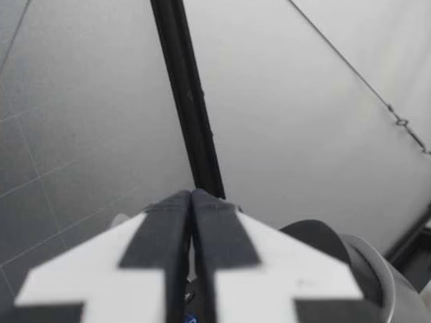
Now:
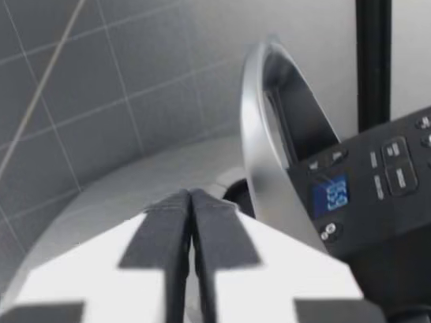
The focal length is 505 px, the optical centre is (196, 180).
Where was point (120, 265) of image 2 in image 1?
on the gripper
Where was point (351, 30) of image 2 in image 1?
[188, 174]
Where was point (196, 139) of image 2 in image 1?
hidden
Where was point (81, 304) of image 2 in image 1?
on the gripper
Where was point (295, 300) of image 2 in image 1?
on the gripper
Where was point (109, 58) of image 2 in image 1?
out of view
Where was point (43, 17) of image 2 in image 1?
out of view
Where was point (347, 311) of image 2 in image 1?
on the gripper
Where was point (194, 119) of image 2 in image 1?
hidden
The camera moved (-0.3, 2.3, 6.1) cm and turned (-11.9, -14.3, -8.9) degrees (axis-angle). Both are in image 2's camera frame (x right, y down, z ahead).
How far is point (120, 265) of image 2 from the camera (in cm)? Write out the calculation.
In image 1: it moves with the camera, so can't triangulate
Estimated depth ≈ 7.2 cm
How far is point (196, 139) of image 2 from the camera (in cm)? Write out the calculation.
In image 1: hidden, so can't triangulate
Estimated depth ≈ 37.4 cm
